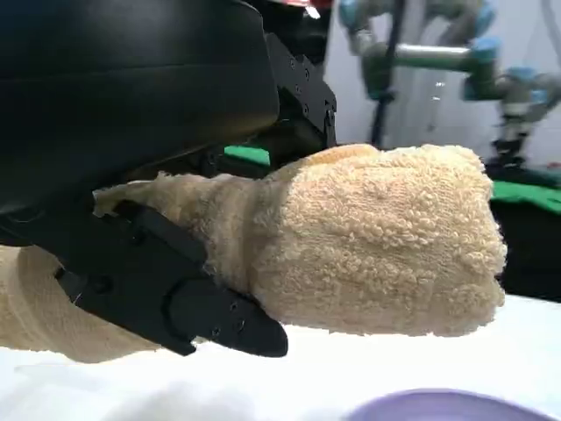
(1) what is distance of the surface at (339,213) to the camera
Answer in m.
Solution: Approximately 0.098 m.
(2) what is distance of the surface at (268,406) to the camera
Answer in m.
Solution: Approximately 0.226 m.
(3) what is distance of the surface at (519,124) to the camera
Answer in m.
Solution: Approximately 1.049 m.
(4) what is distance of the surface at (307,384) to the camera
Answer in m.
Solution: Approximately 0.250 m.
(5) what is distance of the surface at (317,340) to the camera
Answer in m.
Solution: Approximately 0.308 m.
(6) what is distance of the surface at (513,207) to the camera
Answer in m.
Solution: Approximately 0.663 m.
